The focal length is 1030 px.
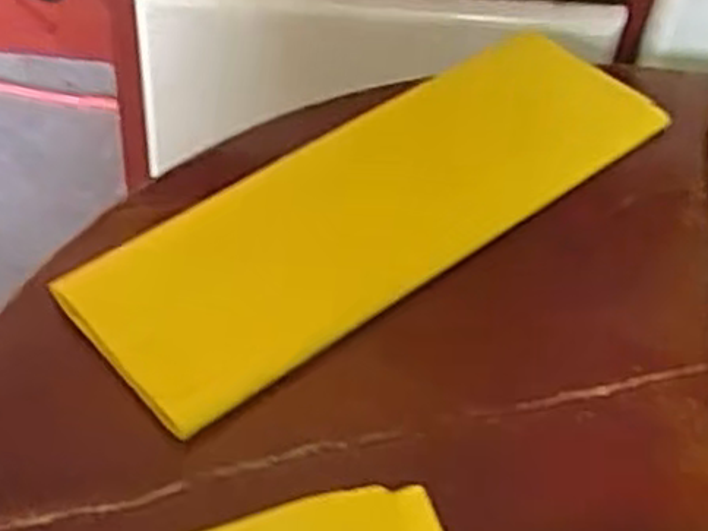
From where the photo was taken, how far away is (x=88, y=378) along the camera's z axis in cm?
48.3

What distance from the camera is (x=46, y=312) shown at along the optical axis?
50.2 cm

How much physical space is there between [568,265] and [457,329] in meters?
0.079

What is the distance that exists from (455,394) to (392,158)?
0.482 feet

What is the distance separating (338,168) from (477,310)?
0.109 metres

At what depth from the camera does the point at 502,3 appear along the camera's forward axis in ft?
2.365

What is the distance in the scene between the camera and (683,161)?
24.56 inches

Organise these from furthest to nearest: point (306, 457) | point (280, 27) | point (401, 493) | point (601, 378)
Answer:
1. point (280, 27)
2. point (601, 378)
3. point (306, 457)
4. point (401, 493)

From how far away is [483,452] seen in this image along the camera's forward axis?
1.561ft

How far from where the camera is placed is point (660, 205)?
1.966 feet

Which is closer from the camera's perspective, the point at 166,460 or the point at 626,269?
the point at 166,460

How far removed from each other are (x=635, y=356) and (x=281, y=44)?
0.340 m

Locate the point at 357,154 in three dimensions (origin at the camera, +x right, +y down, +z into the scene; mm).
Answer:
(1, -61, 575)

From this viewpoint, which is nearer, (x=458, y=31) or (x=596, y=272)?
(x=596, y=272)

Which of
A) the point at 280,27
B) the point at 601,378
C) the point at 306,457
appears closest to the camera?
the point at 306,457

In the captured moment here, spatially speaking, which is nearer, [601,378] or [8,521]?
[8,521]

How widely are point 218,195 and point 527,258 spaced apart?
0.165 meters

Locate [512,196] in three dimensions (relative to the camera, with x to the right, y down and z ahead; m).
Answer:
(0.084, -0.037, 0.573)

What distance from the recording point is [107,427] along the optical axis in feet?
1.522

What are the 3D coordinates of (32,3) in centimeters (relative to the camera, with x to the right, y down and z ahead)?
(-42.7, -35.1, 133.1)

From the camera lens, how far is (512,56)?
64.2 cm

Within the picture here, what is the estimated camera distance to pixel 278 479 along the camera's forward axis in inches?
17.93

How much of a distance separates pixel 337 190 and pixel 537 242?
110mm
